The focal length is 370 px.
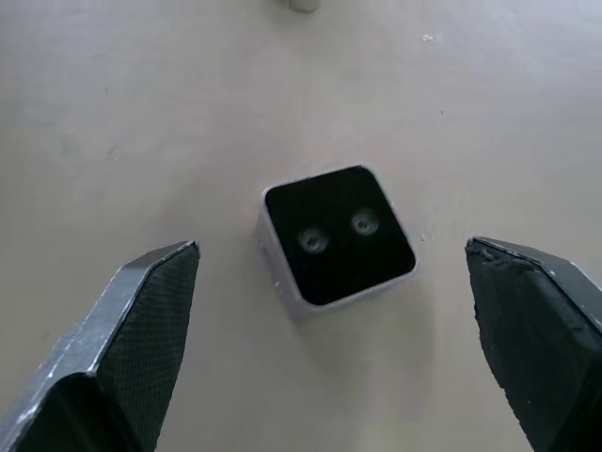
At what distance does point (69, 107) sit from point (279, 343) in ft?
0.38

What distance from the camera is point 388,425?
4.30 inches

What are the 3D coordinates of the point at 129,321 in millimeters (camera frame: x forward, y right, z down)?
(64, -29, 17)

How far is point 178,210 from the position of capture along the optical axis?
12.6 centimetres

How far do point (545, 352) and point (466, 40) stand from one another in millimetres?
199

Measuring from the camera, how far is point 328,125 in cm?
15.7

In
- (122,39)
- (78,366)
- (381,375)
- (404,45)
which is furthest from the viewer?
(404,45)

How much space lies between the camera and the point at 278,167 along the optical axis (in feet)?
0.47

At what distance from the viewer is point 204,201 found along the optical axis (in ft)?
0.42

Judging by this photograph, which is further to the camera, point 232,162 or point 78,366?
point 232,162

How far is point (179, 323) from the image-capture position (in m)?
0.09

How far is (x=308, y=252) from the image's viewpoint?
116mm

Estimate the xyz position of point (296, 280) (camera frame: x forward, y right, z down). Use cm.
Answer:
(11.1, 0.0, 1.6)

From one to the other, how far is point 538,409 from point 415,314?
57 mm

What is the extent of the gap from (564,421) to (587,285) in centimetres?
2.4

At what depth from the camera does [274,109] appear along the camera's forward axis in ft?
0.50

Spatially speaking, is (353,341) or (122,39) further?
(122,39)

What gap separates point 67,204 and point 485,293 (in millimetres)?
126

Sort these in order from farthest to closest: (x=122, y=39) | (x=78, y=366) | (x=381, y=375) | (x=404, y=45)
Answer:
(x=404, y=45), (x=122, y=39), (x=381, y=375), (x=78, y=366)

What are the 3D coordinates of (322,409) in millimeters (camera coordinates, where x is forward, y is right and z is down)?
(107, 7, 53)

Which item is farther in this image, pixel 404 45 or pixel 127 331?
pixel 404 45

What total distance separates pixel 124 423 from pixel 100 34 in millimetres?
155

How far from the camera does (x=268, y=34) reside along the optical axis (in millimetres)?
172
